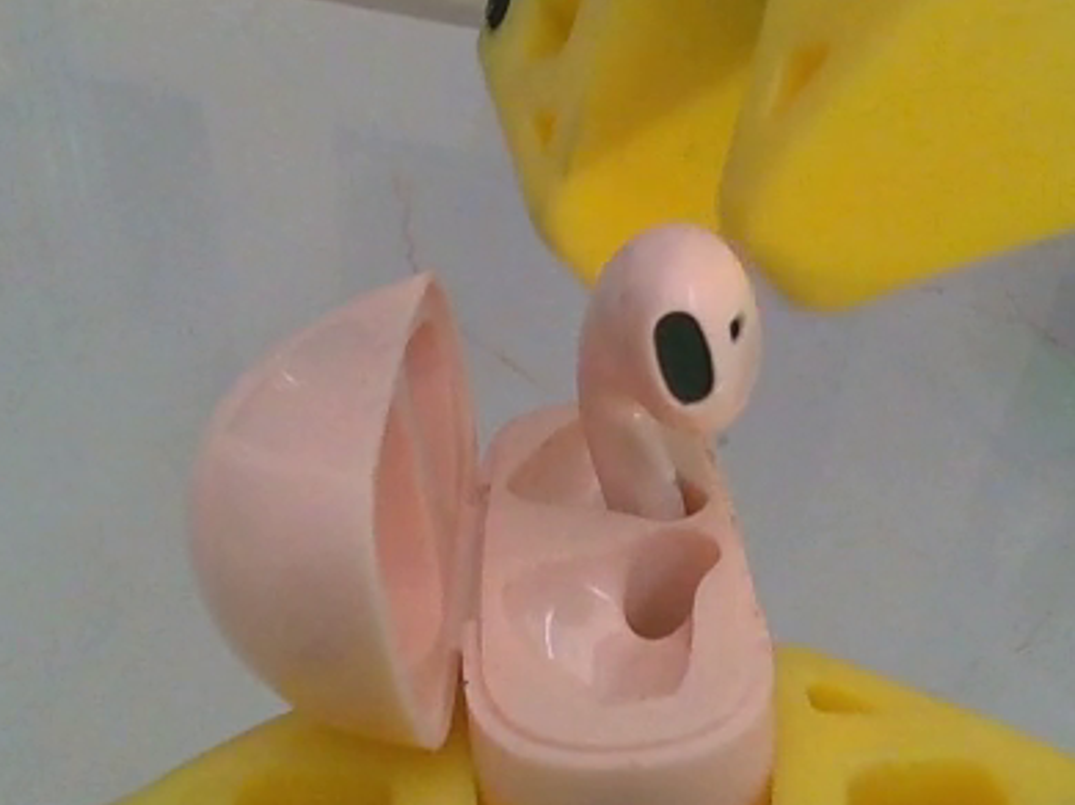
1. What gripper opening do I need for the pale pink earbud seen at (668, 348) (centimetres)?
1.3
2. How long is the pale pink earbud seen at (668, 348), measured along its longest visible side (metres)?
0.022
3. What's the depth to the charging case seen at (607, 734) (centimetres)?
6.6
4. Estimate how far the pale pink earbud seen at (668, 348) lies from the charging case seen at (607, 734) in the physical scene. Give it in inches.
1.0
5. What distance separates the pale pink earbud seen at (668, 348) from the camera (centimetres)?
7.8
